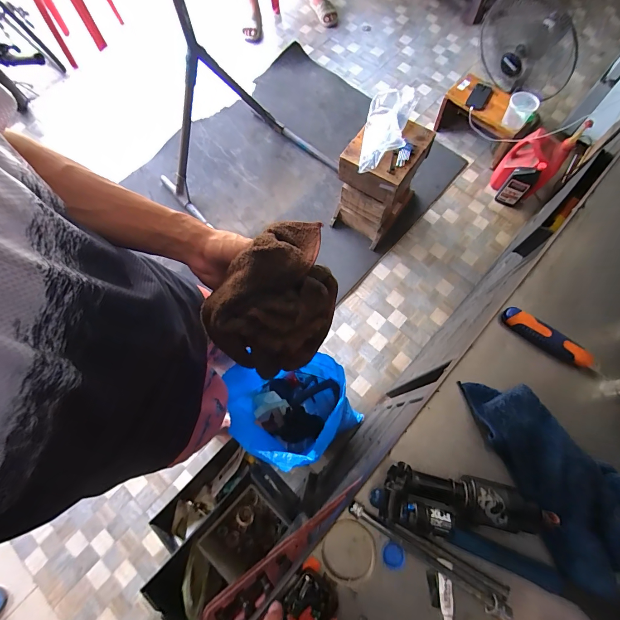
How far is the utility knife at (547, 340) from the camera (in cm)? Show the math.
Edges: (503, 310), (596, 371)
Physical size parallel to the image plane ≈ 18.1 cm
Size in the image = √((596 - 503)² + (371 - 310)²) = 111 px
Focal length ≈ 330 px
Distance from the camera = focal length × physical size / size in the image = 330 × 18.1 / 111 = 53.8 cm
